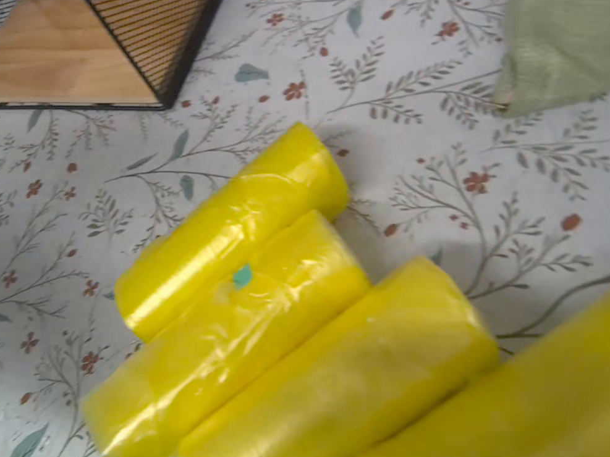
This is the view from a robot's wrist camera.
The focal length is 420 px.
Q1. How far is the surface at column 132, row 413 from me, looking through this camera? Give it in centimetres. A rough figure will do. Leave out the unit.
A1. 17

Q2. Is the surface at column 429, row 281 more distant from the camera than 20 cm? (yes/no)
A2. No.

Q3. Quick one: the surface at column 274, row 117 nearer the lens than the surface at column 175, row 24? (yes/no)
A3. Yes.

